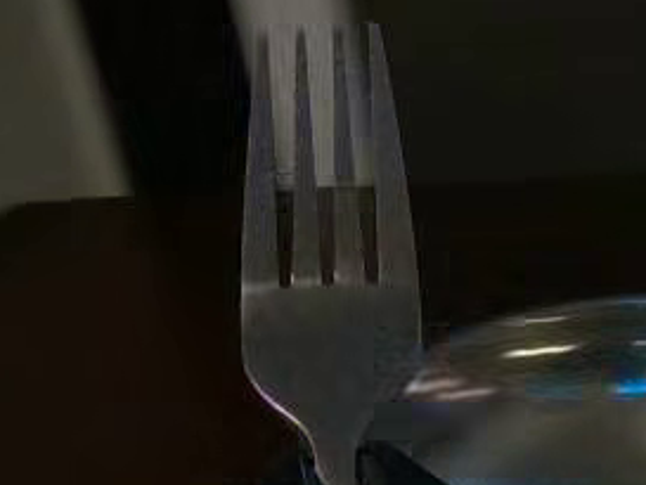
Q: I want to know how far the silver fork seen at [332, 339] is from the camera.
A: 11.5cm or so.
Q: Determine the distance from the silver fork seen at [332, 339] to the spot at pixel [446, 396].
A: The distance is about 21.4cm.
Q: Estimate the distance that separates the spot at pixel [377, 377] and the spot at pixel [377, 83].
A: It's about 5.1cm.
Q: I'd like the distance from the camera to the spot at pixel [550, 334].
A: 32.9cm or so.
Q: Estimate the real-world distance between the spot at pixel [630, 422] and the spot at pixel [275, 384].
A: That's roughly 21.9cm.
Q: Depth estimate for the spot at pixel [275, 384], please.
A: It's roughly 11.0cm from the lens.
